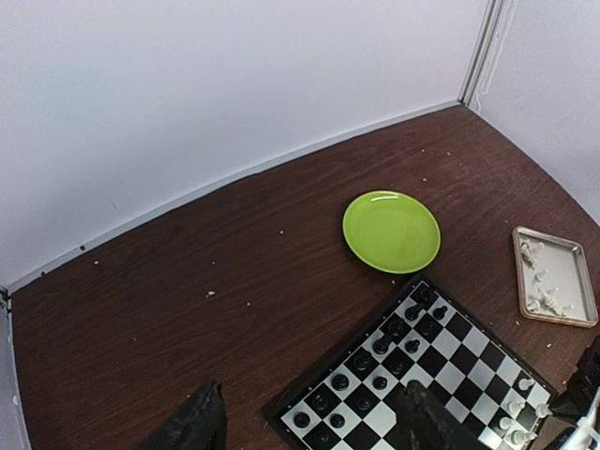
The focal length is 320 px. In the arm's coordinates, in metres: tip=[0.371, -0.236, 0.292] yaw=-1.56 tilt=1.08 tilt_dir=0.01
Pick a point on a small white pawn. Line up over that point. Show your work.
Small white pawn: pixel (526, 383)
Spot straight below the gripper: (308, 429)
Offset right in the image ≈ 0.285 m
Offset up in the image ≈ 0.025 m
Image right, in the arm's axes = (cos(yaw), sin(yaw)) = (cos(-1.56), sin(-1.56)) = (0.011, -1.000)
Image up, in the arm's axes = (-sin(yaw), cos(yaw)) = (1.000, 0.011)
Move = offset right × image right + offset up × image up = 0.285 × (0.011, -1.000) + 0.025 × (1.000, 0.011) = (0.028, -0.285) m
Target = tip + move = (0.371, -0.236) + (0.028, -0.285) = (0.399, -0.521) m
Length of the move = √(0.028² + (-0.285)²) = 0.286 m
Lined up before the move (within 0.02 m)? 0.286 ≥ 0.02, so no
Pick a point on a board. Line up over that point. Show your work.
Board: pixel (461, 361)
Spot straight below the gripper: (308, 429)
Offset right in the image ≈ 0.191 m
Offset up in the image ≈ 0.070 m
Image right, in the arm's axes = (cos(yaw), sin(yaw)) = (cos(-1.56), sin(-1.56)) = (0.011, -1.000)
Image up, in the arm's axes = (-sin(yaw), cos(yaw)) = (1.000, 0.011)
Move = offset right × image right + offset up × image up = 0.191 × (0.011, -1.000) + 0.070 × (1.000, 0.011) = (0.072, -0.190) m
Target = tip + move = (0.371, -0.236) + (0.072, -0.190) = (0.443, -0.426) m
Length of the move = √(0.072² + (-0.190)²) = 0.203 m
Lined up before the move (within 0.02 m)? 0.203 ≥ 0.02, so no
